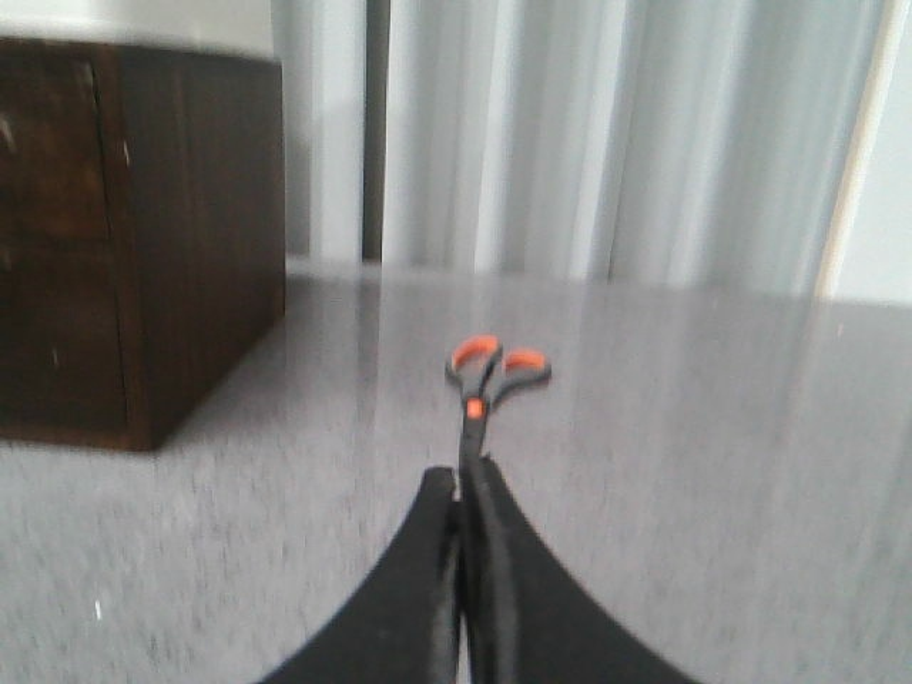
Distance from the fingertips to the drawer at 52,178: 314 millimeters.
